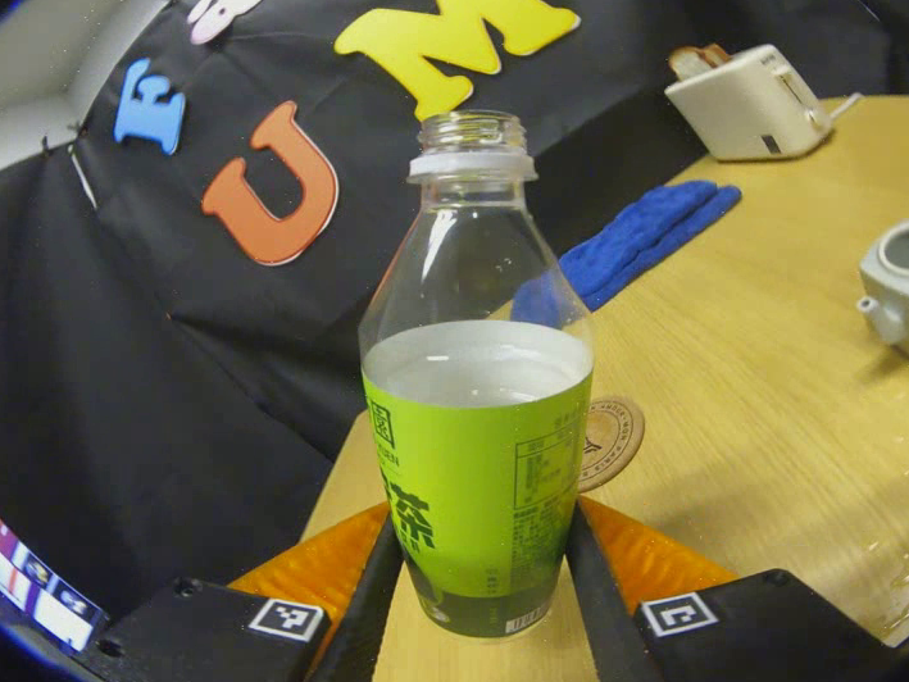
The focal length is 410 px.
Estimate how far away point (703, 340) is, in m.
0.289
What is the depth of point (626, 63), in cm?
49.6
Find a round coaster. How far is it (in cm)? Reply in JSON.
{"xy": [613, 412], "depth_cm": 29.0}
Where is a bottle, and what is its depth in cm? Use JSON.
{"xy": [476, 335], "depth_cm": 8.5}
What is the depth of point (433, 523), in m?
0.095
